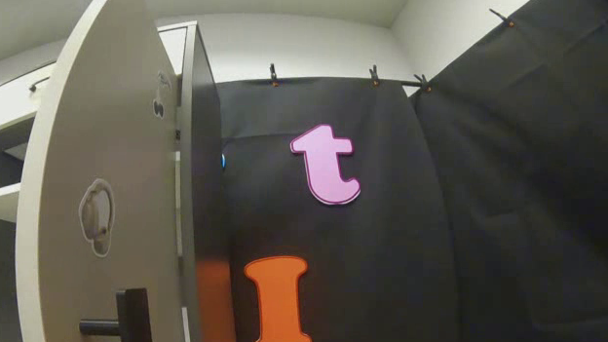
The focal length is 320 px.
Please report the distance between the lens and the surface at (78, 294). 11.7 cm.
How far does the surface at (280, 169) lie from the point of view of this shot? 87.7 cm.
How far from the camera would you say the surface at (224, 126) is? 93.3 cm.
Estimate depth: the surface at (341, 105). 103.4 cm.
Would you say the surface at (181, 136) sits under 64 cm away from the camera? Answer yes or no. Yes.
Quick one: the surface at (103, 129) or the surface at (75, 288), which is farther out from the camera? The surface at (103, 129).
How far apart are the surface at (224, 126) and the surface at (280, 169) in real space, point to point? 23.8 cm.
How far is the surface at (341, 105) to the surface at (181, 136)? 73.0 cm.
